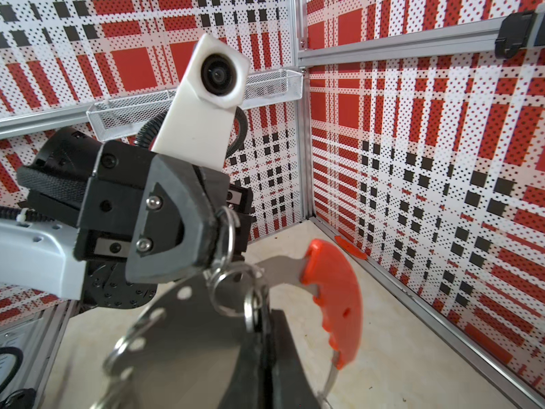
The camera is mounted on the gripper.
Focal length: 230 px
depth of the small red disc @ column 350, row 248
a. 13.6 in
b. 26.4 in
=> b
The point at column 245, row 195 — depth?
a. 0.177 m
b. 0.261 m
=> a
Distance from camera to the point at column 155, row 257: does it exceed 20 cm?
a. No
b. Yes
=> a
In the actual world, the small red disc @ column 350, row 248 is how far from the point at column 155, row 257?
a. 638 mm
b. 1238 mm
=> a
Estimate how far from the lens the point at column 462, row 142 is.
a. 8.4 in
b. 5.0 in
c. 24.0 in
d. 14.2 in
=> d
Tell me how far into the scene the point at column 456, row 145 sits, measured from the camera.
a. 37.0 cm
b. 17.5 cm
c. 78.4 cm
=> a
